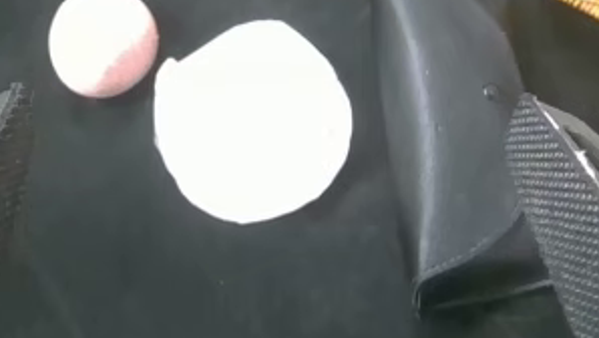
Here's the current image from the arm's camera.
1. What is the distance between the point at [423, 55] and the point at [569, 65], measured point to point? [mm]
About 78 millimeters apart.
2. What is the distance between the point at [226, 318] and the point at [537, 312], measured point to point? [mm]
About 141 millimeters apart.
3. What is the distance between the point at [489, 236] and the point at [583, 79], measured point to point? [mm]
About 109 millimeters apart.
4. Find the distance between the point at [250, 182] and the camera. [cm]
Its depth is about 33.7 centimeters.
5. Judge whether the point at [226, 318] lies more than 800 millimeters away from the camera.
no
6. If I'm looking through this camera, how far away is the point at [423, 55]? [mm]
That's 322 millimeters.
